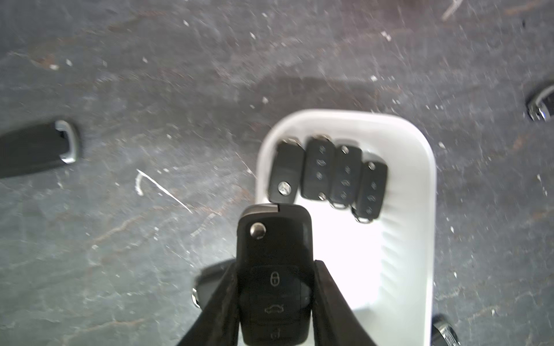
What's the actual width across the dark flip key at (366, 208) (mm)?
29 millimetres
What's the biggest dimension of the dark flip key at (366, 208) (mm)?
67 millimetres
